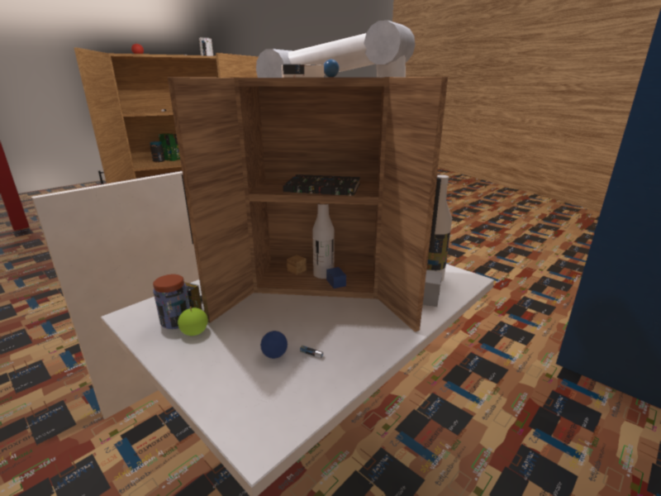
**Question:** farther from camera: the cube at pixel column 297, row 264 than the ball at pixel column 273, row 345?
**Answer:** Yep

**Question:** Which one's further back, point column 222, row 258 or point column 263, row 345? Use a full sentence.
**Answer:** In this photo, of point column 222, row 258 and point column 263, row 345, the more distant one is point column 222, row 258.

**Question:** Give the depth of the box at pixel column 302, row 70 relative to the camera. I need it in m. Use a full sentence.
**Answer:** Along the camera's viewing axis, the box at pixel column 302, row 70 is 0.842 metres out.

